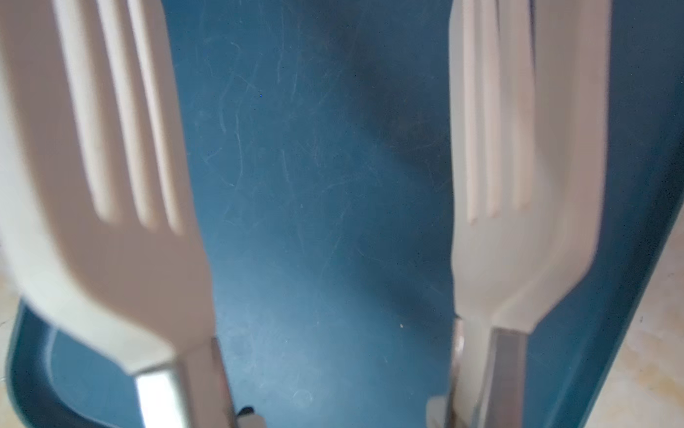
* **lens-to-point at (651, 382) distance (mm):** 167
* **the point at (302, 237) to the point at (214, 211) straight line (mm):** 43
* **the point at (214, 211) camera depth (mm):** 157
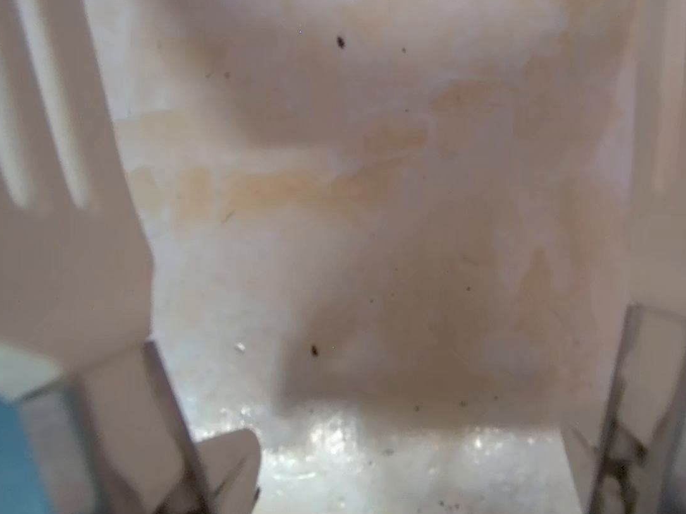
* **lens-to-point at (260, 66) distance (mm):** 98
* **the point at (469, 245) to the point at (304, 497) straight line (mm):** 76
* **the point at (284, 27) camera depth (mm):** 96
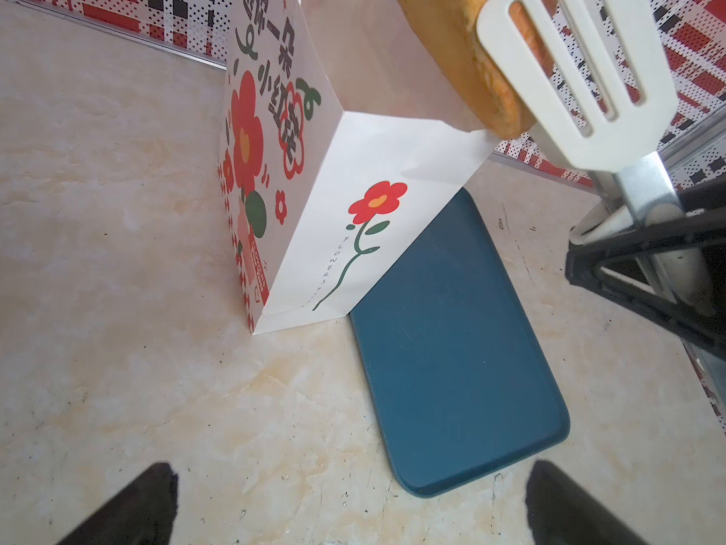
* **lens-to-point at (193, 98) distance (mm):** 477
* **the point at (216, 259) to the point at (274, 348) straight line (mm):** 110
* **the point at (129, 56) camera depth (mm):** 466
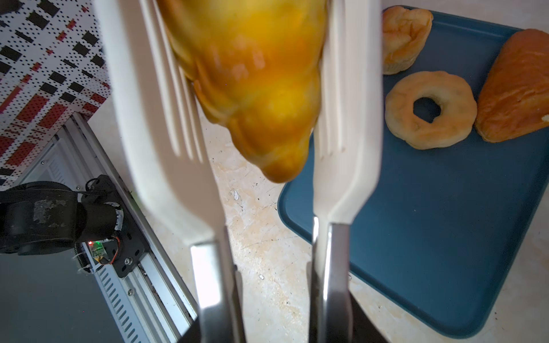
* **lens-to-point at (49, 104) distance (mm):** 449
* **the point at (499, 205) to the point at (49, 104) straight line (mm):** 851
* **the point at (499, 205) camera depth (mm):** 233
